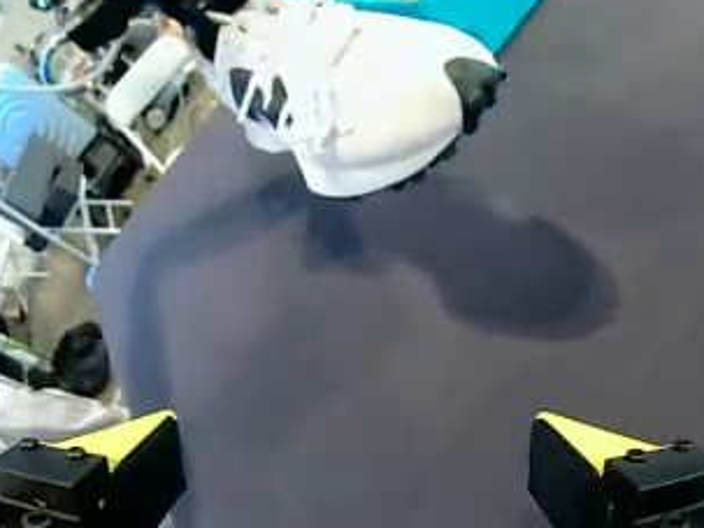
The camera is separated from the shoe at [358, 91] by 242 mm.
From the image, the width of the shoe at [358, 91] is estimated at 109 mm.
